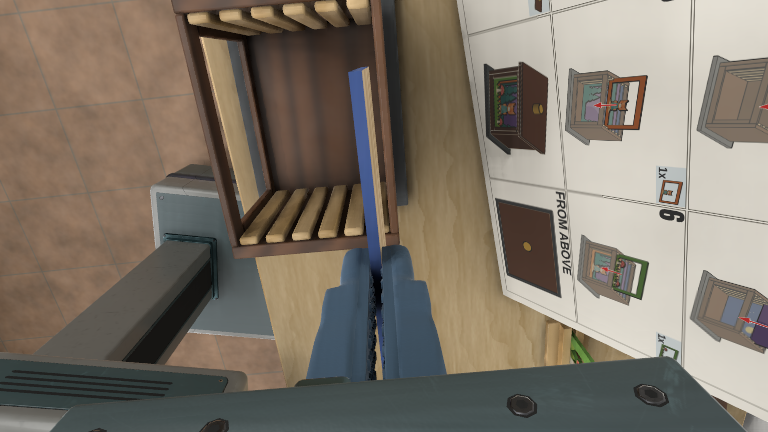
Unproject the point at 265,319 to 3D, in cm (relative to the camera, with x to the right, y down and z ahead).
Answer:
(-32.9, 28.8, 112.4)

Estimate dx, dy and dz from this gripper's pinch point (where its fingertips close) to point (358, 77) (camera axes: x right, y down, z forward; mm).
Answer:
(-5, -63, -41)

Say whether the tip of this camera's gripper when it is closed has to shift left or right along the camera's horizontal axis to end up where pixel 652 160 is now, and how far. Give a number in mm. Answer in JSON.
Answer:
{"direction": "right", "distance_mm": 178}

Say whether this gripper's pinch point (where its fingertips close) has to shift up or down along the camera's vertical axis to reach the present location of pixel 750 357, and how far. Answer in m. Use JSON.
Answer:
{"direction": "down", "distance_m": 0.070}

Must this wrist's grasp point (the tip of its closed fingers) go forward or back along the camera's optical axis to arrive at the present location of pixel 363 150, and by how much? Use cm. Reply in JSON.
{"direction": "back", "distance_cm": 3.3}

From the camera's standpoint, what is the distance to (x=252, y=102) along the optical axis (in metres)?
0.359

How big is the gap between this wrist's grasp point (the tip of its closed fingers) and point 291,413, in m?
0.096

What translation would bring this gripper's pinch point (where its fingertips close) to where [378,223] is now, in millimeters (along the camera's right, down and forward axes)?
(0, -18, -13)

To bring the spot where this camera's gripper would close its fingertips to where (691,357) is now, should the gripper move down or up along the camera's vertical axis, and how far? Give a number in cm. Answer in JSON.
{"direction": "down", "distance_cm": 8.2}

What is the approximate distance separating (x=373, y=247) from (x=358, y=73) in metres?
0.058

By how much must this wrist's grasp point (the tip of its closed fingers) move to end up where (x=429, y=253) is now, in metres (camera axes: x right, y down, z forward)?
(0.053, 0.020, 0.285)

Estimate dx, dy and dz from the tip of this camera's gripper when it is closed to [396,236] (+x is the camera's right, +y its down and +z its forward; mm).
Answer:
(11, -6, 128)

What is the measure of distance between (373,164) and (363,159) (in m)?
0.023

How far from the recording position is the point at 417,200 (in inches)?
16.75

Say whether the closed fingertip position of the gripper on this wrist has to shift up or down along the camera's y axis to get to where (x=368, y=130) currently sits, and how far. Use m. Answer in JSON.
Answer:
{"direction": "up", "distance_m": 0.049}

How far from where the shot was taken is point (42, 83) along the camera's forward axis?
1130 millimetres

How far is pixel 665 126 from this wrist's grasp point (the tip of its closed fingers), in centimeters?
21.1

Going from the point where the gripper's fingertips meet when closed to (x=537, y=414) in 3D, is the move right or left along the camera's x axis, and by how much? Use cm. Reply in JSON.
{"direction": "right", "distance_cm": 2.6}

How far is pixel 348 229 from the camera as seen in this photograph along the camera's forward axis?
0.950ft
